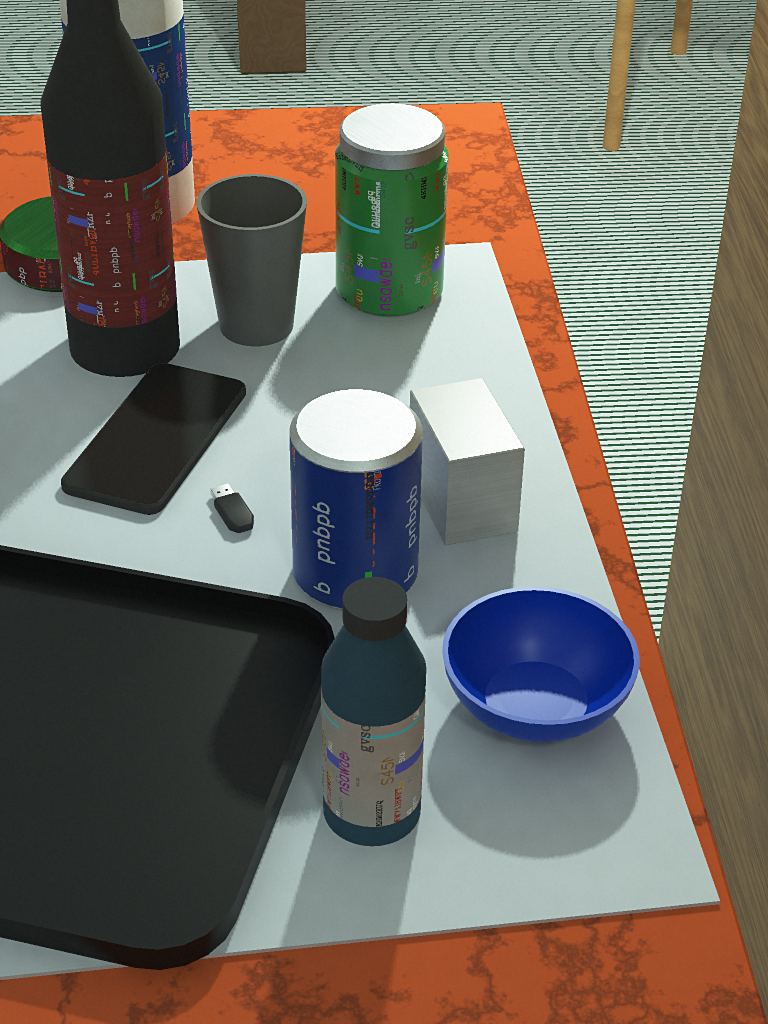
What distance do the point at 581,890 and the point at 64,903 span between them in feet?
0.83

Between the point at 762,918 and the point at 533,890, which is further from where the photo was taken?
the point at 762,918

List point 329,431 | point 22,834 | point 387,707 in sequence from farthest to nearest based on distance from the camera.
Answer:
point 329,431 > point 22,834 > point 387,707

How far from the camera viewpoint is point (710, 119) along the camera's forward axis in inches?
116.41

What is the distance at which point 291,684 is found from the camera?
990mm

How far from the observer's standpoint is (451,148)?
4.832 feet

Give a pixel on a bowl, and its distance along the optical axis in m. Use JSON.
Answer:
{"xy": [540, 662], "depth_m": 1.004}

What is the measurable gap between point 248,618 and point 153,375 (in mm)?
243

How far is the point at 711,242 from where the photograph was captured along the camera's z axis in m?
2.66

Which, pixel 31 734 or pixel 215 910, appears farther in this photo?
pixel 31 734

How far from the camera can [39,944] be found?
856 millimetres

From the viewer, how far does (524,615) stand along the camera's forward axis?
1.00 m

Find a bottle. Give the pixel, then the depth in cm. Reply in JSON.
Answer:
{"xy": [373, 718], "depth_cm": 84.7}

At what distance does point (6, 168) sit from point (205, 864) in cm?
73.8

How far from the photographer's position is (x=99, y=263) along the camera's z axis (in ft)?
3.80

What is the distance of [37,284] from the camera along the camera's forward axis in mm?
1288

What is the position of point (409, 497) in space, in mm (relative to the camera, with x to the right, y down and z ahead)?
(14, -8, 1001)

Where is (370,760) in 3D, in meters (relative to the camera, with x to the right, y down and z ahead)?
(-0.007, 0.120, 0.866)

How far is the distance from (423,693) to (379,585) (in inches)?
2.40
